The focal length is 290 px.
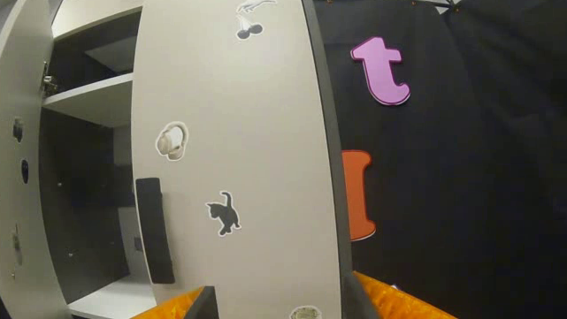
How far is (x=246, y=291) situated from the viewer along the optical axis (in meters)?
0.318

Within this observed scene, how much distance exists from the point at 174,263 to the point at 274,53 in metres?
0.343

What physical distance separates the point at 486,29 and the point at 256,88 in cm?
99.9

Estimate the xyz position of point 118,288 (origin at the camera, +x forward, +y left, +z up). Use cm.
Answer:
(51.1, 37.8, -34.0)

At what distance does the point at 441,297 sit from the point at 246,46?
1.072 m

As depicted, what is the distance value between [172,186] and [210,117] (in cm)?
10.9

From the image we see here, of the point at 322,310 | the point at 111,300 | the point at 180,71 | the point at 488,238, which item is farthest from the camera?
the point at 488,238

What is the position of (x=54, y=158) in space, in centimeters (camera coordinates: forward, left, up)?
(41.4, 44.0, 0.4)

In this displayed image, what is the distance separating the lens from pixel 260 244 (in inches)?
12.80

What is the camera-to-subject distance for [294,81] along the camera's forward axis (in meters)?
0.353

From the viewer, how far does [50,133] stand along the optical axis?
0.406 m

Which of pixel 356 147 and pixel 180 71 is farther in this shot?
pixel 356 147

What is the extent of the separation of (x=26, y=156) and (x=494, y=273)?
1.400 meters

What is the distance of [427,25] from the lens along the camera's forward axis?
0.880 m

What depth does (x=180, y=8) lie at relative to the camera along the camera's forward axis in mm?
376

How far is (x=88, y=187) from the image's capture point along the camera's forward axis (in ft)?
1.734

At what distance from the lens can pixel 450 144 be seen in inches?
32.87

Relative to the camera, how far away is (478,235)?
80.2 cm

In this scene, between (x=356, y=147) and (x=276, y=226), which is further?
(x=356, y=147)

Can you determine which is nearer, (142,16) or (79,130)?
(142,16)

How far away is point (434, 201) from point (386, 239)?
0.211 meters

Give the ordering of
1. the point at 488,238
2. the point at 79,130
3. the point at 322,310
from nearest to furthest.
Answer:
1. the point at 322,310
2. the point at 79,130
3. the point at 488,238

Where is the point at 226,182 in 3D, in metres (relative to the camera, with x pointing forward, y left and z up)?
(0.335, 0.068, -0.032)
